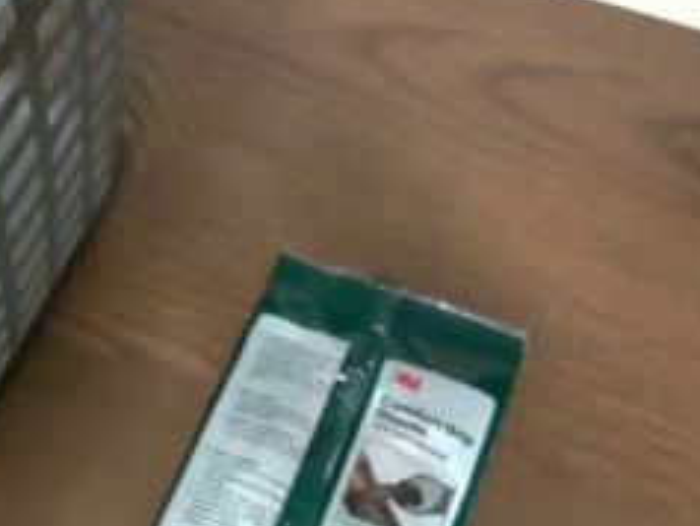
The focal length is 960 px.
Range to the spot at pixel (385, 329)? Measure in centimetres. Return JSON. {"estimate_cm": 50.7}
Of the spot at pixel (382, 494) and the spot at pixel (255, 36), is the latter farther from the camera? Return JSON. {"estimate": true}
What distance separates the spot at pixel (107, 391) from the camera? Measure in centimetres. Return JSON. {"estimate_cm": 47.8}
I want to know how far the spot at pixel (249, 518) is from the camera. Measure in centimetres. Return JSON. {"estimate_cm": 44.1}
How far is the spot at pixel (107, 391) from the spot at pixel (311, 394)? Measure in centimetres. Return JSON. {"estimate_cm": 10.2}
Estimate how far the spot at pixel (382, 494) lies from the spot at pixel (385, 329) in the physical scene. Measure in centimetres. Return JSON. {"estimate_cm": 9.2}
